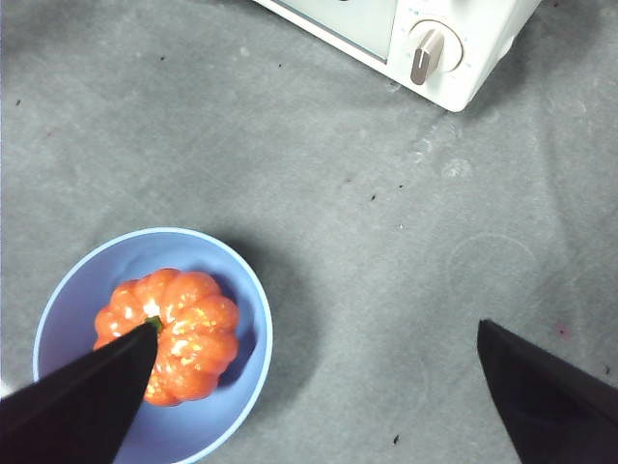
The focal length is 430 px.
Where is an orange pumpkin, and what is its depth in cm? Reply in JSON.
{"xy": [198, 343], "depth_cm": 24.3}
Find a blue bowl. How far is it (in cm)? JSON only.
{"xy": [179, 434], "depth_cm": 25.9}
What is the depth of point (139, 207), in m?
0.327
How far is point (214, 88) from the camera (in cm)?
35.5
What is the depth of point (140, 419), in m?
0.265
